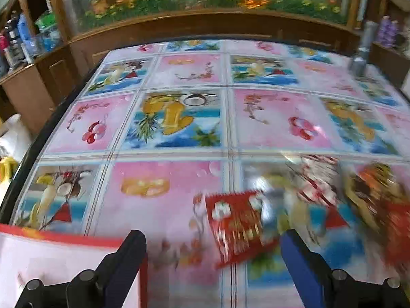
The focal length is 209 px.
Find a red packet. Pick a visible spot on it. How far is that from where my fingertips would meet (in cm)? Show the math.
Where the fingertips would meet: at (212, 230), depth ≈ 13.1 cm
Red packet: at (237, 225), depth ≈ 16.4 cm
Forward = object depth - fingertip depth = 16.4 - 13.1 = 3.3 cm
Right of the fingertips ≈ 2.0 cm
Down from the fingertips ≈ 0.5 cm
Total distance = sqrt(forward^2 + right^2 + down^2) = sqrt(3.3^2 + 2.0^2 + 0.5^2) = 3.9 cm
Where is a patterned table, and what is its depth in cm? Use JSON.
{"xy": [169, 219], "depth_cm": 19.0}
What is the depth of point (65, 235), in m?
0.143
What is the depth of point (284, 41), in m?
0.458
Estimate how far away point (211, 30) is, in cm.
95.9
